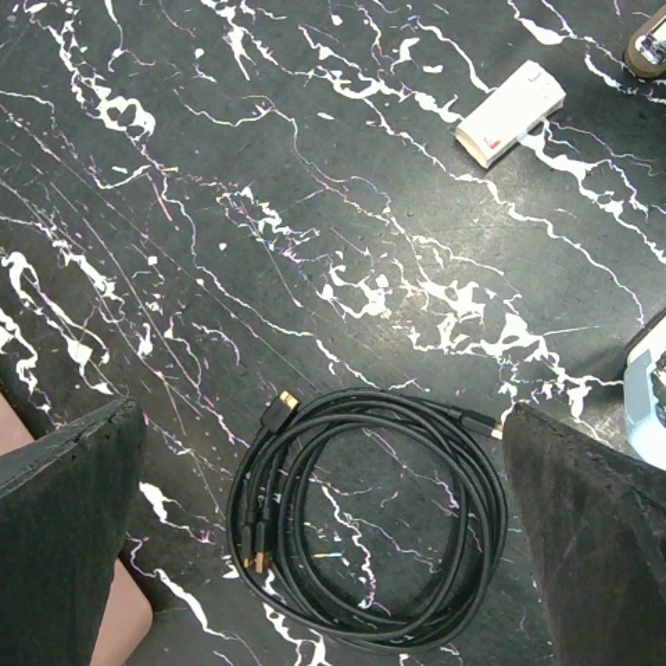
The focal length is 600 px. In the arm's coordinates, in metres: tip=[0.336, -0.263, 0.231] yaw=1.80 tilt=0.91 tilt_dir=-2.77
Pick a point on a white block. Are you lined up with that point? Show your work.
White block: at (525, 100)
Where the gripper would land if it went straight down: (389, 374)
Gap right in the image ≈ 0.075 m
Gap up in the image ≈ 0.152 m
Image right, in the arm's axes = (cos(yaw), sin(yaw)) = (cos(1.80), sin(1.80)) = (-0.227, 0.974)
Image up, in the arm's axes = (-sin(yaw), cos(yaw)) = (-0.974, -0.227)
Move = gap right × image right + gap up × image up = 0.075 × (-0.227, 0.974) + 0.152 × (-0.974, -0.227) = (-0.165, 0.039) m
Target = tip + move = (0.336, -0.263) + (-0.165, 0.039) = (0.171, -0.224) m
Length of the move = √((-0.165)² + 0.039²) = 0.170 m
Lined up (within 0.02 m)? 0.170 ≥ 0.02, so no
